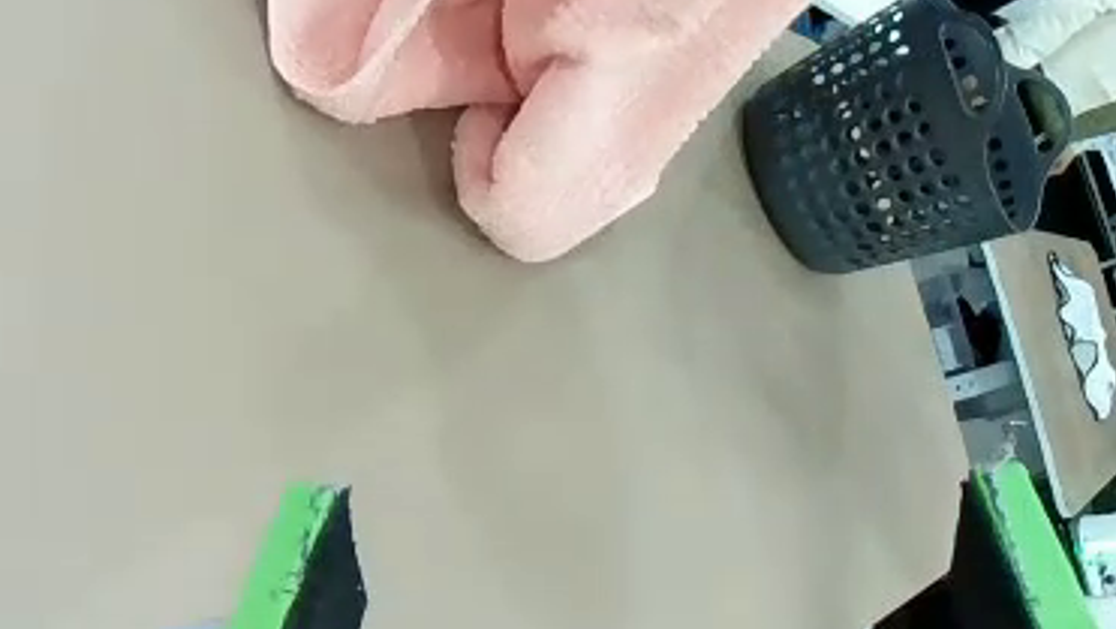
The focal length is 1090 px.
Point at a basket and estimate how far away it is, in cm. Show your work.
Position in the image: (900, 142)
Edges: (839, 36), (969, 242)
Size in pixels = sqrt((969 - 839)^2 + (242 - 36)^2) = 244 px
Physical size: about 21.0 cm
Depth = focal length * physical size / size in pixels = 1090 * 21.0 / 244 = 93.8 cm
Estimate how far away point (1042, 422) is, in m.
1.942
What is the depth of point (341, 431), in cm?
48.6
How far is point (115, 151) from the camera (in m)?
0.430
